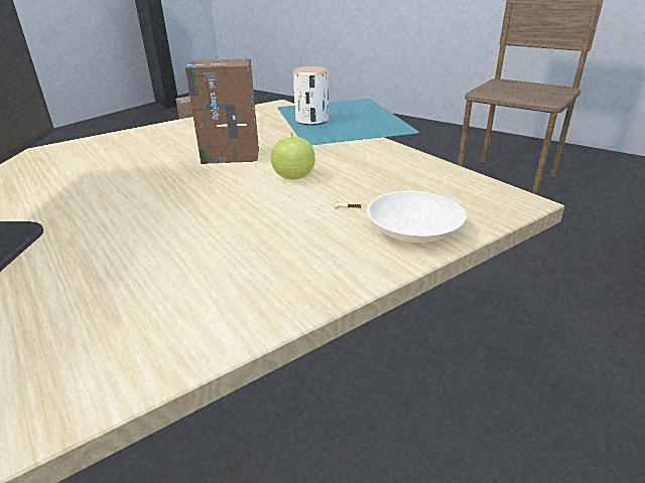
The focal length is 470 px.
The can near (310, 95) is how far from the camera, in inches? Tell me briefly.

Approximately 38.7 inches.

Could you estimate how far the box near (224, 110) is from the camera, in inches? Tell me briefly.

31.2 inches.

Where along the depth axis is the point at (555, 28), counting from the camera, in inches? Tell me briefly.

Somewhere near 87.6 inches.

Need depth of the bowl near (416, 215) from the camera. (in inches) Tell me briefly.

It's roughly 25.5 inches from the lens.

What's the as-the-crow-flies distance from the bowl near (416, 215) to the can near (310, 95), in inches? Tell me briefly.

Somewhere around 18.1 inches.

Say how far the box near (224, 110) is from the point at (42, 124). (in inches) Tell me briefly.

About 11.2 inches, straight-line.

